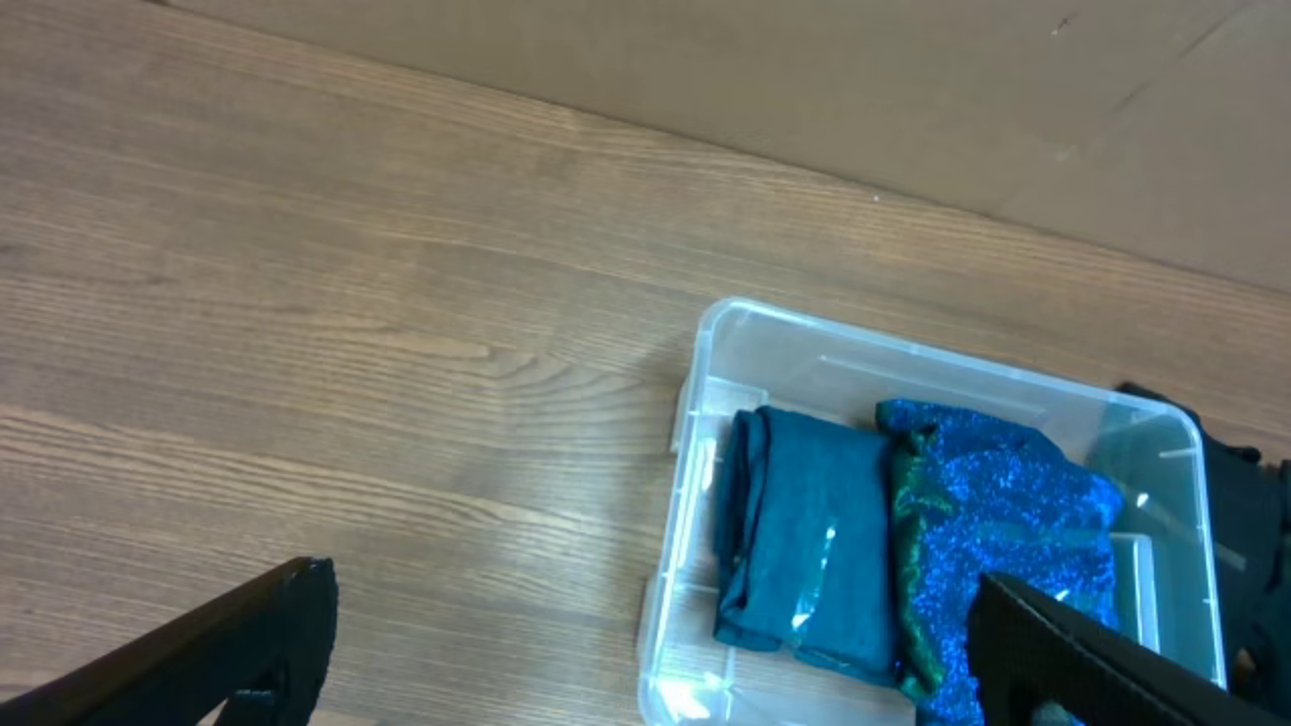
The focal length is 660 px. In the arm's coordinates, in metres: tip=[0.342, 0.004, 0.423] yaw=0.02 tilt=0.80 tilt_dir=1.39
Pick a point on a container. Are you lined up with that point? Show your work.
Container: pixel (795, 361)
Where the gripper would land, going straight down: (532, 584)
Gap right in the picture: about 0.184 m
Gap up in the picture: about 0.163 m
Picture right, in the arm's axes = (cos(yaw), sin(yaw)) = (cos(0.02), sin(0.02)) = (1.000, 0.020)
Picture up, in the arm's axes = (-sin(yaw), cos(yaw)) = (-0.020, 1.000)
Move = gap right * picture right + gap up * picture up = 0.184 * (1.000, 0.020) + 0.163 * (-0.020, 1.000) = (0.181, 0.167) m
Goal = tip + move = (0.342, 0.004) + (0.181, 0.167) = (0.523, 0.171) m
Distance to move = sqrt(0.181^2 + 0.167^2) = 0.246 m
Lined up (within 0.02 m)? 0.246 >= 0.02, so no
